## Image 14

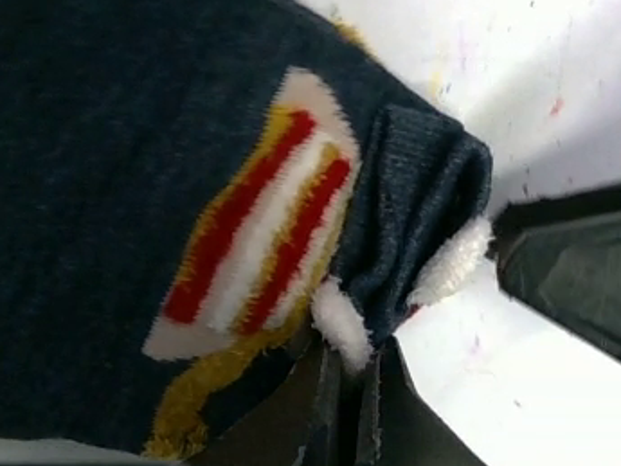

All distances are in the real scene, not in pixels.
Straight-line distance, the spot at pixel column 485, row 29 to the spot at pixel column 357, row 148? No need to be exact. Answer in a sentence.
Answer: The direct distance between the spot at pixel column 485, row 29 and the spot at pixel column 357, row 148 works out to 51 millimeters.
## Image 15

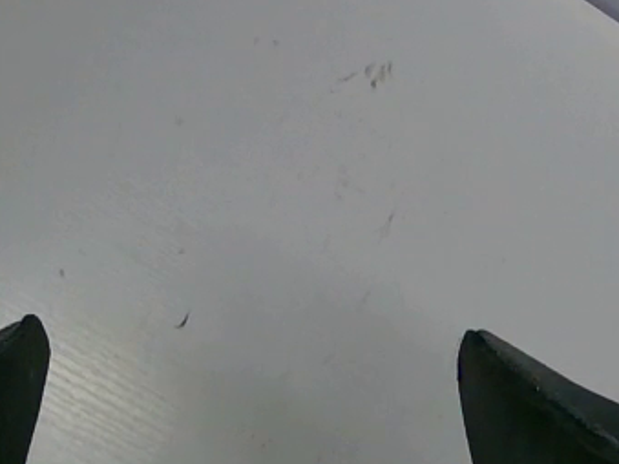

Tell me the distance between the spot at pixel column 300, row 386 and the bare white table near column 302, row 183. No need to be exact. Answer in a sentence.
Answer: The direct distance between the spot at pixel column 300, row 386 and the bare white table near column 302, row 183 works out to 123 millimeters.
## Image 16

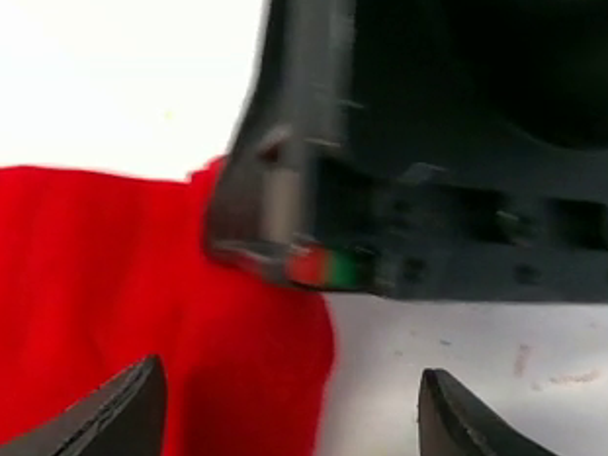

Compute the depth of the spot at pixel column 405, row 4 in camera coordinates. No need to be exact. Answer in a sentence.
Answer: The spot at pixel column 405, row 4 has a depth from the camera of 91 millimeters.
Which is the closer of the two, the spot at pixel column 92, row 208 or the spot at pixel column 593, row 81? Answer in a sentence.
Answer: Comparing the spot at pixel column 92, row 208 and the spot at pixel column 593, row 81, the smaller distance from the camera belongs to the spot at pixel column 593, row 81.
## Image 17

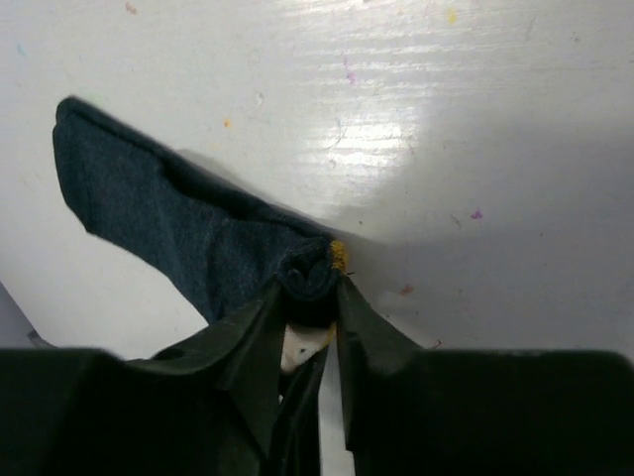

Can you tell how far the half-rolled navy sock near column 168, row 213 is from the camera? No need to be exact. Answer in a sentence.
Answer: Relative to the camera, the half-rolled navy sock near column 168, row 213 sits at a depth of 178 millimeters.
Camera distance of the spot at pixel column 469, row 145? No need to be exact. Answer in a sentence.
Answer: In this image, the depth of the spot at pixel column 469, row 145 is roughly 105 millimeters.
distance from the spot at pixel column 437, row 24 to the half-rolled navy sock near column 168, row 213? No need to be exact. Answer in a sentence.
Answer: Taking depth into account, the spot at pixel column 437, row 24 and the half-rolled navy sock near column 168, row 213 are 136 millimeters apart.
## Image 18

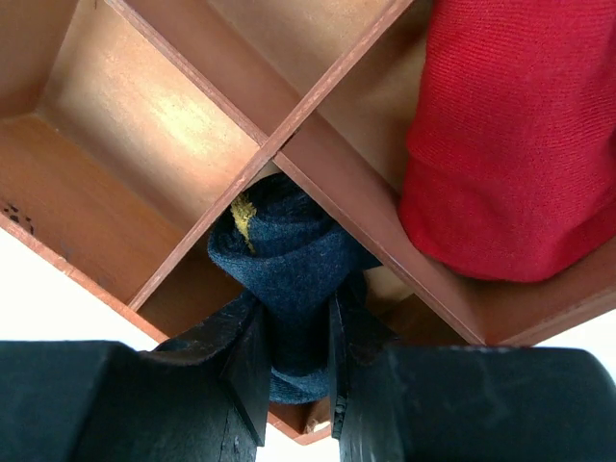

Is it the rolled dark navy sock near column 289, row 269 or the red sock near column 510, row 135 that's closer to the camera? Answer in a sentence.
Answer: The nearer to the camera, of the rolled dark navy sock near column 289, row 269 and the red sock near column 510, row 135, is the red sock.
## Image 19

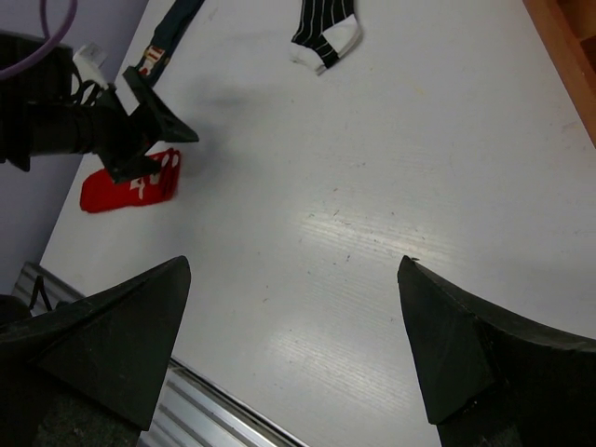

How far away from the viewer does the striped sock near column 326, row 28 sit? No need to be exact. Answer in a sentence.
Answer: The camera sees the striped sock near column 326, row 28 at a depth of 469 millimeters.
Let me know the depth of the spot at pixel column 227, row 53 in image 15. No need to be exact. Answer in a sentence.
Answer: The distance between the lens and the spot at pixel column 227, row 53 in image 15 is 452 millimeters.
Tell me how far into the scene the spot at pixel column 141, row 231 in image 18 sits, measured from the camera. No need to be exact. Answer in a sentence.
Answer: From where the picture was taken, the spot at pixel column 141, row 231 in image 18 is about 153 millimeters away.
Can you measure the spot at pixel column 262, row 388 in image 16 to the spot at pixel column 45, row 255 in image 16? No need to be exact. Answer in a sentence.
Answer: distance from the spot at pixel column 262, row 388 in image 16 to the spot at pixel column 45, row 255 in image 16 is roughly 65 millimeters
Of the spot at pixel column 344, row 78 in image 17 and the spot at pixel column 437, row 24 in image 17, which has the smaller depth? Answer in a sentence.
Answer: Checking the spot at pixel column 344, row 78 in image 17 against the spot at pixel column 437, row 24 in image 17, the one with less depth is the spot at pixel column 437, row 24 in image 17.
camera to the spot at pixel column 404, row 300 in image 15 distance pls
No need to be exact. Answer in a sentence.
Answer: The distance from the camera to the spot at pixel column 404, row 300 in image 15 is 432 millimeters.
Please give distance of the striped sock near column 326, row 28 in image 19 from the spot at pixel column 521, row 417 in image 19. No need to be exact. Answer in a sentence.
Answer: In the real scene, the striped sock near column 326, row 28 in image 19 and the spot at pixel column 521, row 417 in image 19 are separated by 494 millimeters, point to point.
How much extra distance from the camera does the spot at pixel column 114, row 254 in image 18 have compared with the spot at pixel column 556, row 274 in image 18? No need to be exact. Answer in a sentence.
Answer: Depth-wise, the spot at pixel column 114, row 254 in image 18 exceeds the spot at pixel column 556, row 274 in image 18 by 34 millimeters.
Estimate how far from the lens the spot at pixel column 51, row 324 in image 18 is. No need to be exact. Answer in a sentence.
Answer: The spot at pixel column 51, row 324 in image 18 has a depth from the camera of 227 millimeters.
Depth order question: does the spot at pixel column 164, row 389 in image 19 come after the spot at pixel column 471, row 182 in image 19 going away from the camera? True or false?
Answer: True.
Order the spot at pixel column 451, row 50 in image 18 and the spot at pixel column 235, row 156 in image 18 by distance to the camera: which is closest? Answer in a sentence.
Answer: Of the spot at pixel column 451, row 50 in image 18 and the spot at pixel column 235, row 156 in image 18, the one in front from the camera's view is the spot at pixel column 451, row 50 in image 18.
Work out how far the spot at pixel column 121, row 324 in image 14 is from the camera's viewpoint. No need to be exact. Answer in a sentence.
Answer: The z-distance from the camera to the spot at pixel column 121, row 324 in image 14 is 113 millimeters.
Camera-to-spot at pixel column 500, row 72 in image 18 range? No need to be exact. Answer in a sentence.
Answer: Relative to the camera, the spot at pixel column 500, row 72 in image 18 sits at a depth of 76 millimeters.
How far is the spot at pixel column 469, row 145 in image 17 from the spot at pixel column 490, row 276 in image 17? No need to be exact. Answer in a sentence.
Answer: A string stretched from the spot at pixel column 469, row 145 in image 17 to the spot at pixel column 490, row 276 in image 17 would measure 43 millimeters.
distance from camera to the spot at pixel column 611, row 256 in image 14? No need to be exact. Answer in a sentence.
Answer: From where the picture was taken, the spot at pixel column 611, row 256 in image 14 is about 131 millimeters away.
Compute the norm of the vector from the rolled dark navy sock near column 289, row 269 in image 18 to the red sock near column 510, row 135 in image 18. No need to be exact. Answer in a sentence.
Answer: The vector from the rolled dark navy sock near column 289, row 269 in image 18 to the red sock near column 510, row 135 in image 18 has a length of 64 millimeters.
